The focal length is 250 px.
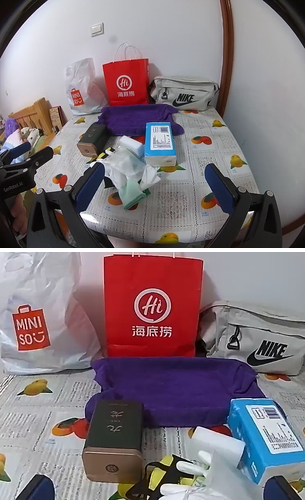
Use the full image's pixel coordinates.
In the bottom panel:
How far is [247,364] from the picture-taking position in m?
0.613

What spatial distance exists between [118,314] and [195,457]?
0.380 metres

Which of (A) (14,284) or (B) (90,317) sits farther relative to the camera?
(B) (90,317)

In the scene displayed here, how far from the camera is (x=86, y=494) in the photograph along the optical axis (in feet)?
1.032

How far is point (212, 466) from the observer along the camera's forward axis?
29.9cm

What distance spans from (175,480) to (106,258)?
481 mm

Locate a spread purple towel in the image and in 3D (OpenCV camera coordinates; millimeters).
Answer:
(172, 393), at (43, 38, 538)

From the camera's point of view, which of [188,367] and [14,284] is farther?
[188,367]

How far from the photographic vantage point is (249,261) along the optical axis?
0.655 metres

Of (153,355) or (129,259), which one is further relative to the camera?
(153,355)

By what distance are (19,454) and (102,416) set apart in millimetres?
163

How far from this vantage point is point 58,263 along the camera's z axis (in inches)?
18.29

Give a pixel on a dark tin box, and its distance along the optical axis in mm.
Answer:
(114, 443), 325 mm

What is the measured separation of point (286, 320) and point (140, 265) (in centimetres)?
41.0

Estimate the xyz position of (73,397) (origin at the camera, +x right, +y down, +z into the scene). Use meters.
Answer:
(-0.167, 0.043, 0.515)

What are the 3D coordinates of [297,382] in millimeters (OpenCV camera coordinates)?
(411, 10, 633)

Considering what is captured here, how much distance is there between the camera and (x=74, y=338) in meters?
0.552

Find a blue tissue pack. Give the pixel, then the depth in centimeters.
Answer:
(266, 441), 34.3 centimeters

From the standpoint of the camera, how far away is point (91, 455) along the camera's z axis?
311mm

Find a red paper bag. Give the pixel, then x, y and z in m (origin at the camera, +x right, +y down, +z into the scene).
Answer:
(153, 305), at (0.003, -0.167, 0.583)

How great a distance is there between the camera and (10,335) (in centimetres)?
52.5

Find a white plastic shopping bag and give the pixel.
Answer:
(37,313)

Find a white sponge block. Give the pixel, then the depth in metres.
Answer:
(215, 445), 0.350 metres
